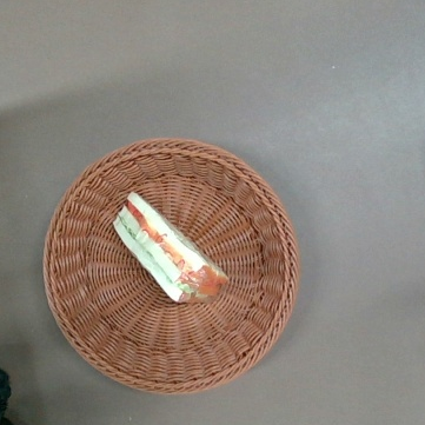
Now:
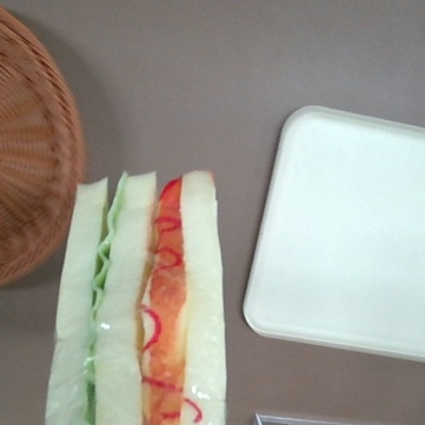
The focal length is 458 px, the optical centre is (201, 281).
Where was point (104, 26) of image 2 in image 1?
[263, 124]
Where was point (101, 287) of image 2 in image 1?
out of view
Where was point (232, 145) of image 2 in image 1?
[401, 174]
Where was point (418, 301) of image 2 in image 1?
out of view
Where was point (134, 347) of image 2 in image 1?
out of view
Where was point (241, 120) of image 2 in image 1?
[402, 151]
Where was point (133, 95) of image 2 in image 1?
[303, 168]
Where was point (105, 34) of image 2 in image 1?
[266, 130]
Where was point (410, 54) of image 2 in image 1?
out of view
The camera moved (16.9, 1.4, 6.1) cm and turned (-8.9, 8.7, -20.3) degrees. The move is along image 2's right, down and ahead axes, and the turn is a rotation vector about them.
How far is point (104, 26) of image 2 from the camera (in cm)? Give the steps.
In image 1: (263, 124)
Lens distortion: small
With the camera's turn undone = (263, 124) rotated by (8.9, -8.7, 20.3) degrees = (262, 66)
Disparity in x = 262 - 104 = 158 px
Pixels from centre = 262 - 201 = 61 px
Depth = (focal length * move right - pixels from centre * move ahead) / disparity = (458 * 16.9 - 61 * 6.1) / 158 = (7740.2 - 372.1) / 158 = 7368.1 / 158 = 46.6 cm
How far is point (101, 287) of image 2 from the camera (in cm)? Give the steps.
In image 1: out of view, so can't triangulate
Estimated depth ~ 13.4 cm
